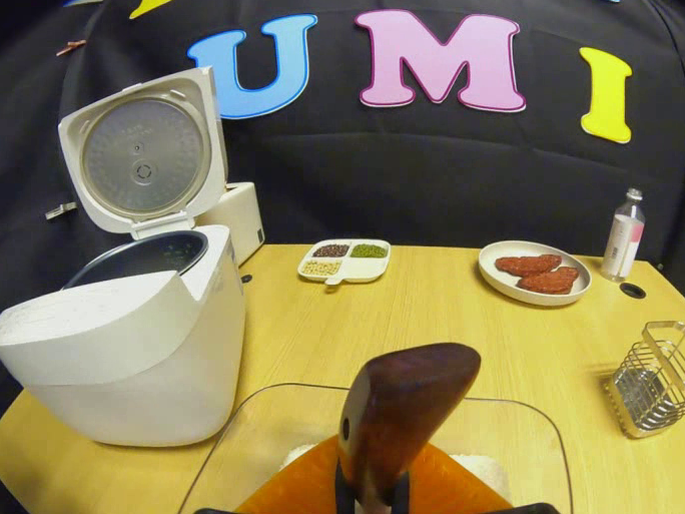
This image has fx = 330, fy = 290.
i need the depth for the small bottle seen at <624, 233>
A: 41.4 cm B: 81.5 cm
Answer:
A
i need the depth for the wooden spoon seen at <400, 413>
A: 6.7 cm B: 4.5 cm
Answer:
A
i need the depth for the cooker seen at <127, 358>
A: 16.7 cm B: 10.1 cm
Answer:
A
